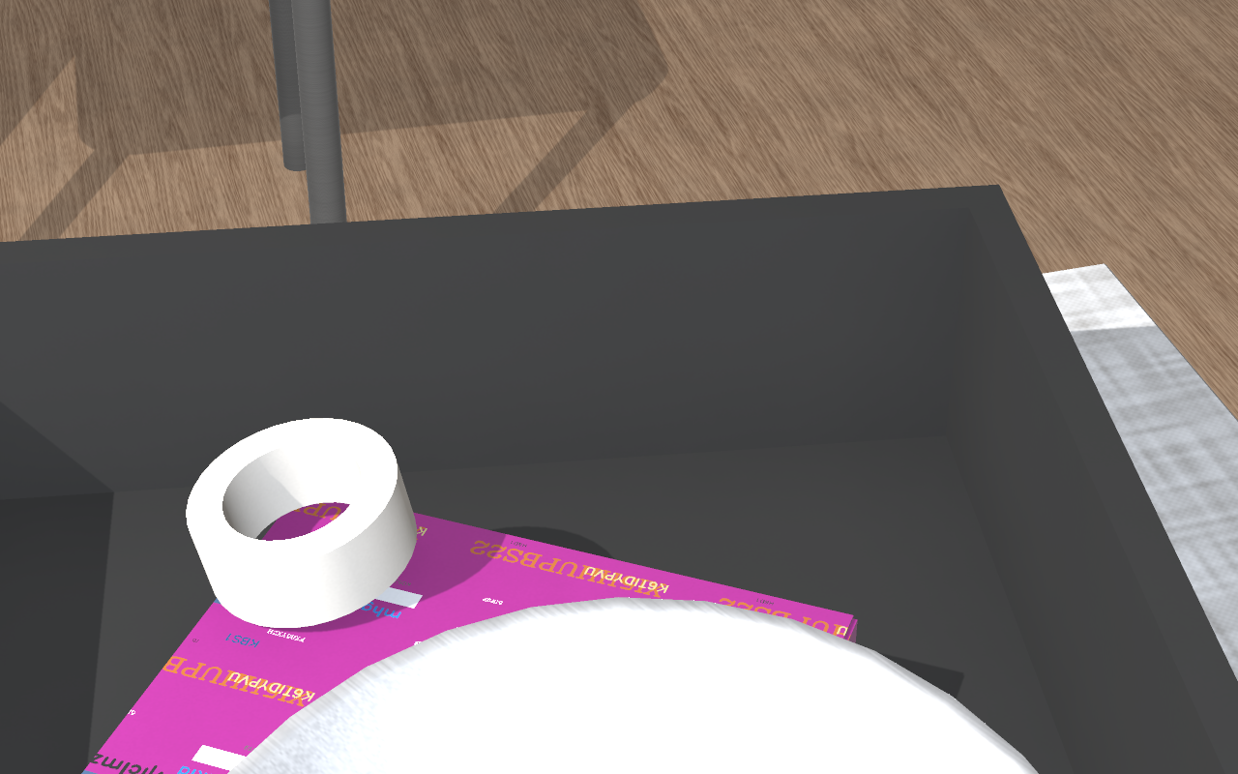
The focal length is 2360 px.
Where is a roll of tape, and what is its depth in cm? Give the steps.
Pixel: (315, 560)
Edge pixels: (202, 563), (403, 483)
Apparent size = sqrt((403 - 202)^2 + (563 - 483)^2) = 216 px
Real size ≈ 4.7 cm
Depth = focal length * real size / apparent size = 2360 * 4.7 / 216 = 51.4 cm
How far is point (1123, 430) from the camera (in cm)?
64.7
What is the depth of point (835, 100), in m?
2.324
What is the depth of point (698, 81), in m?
2.354
